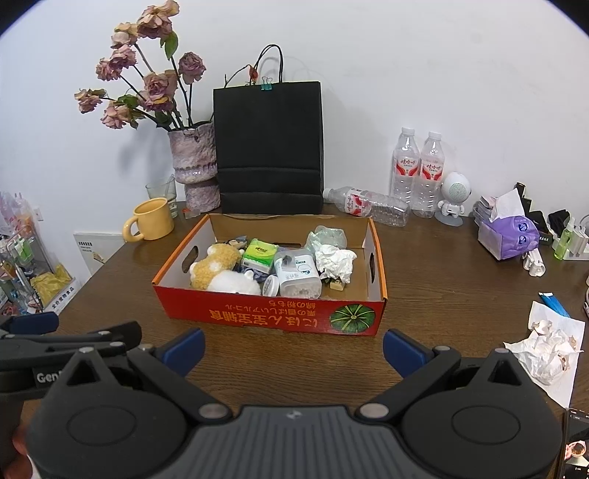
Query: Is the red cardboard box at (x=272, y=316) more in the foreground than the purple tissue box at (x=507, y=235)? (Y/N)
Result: Y.
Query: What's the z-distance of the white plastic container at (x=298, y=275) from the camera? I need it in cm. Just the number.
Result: 41.9
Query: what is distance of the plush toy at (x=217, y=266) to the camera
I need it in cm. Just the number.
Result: 41.8
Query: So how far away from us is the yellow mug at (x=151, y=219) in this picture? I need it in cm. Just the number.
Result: 59.2
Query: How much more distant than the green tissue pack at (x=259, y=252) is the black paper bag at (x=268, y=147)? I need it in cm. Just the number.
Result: 11.7
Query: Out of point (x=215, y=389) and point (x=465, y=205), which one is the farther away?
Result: point (x=465, y=205)
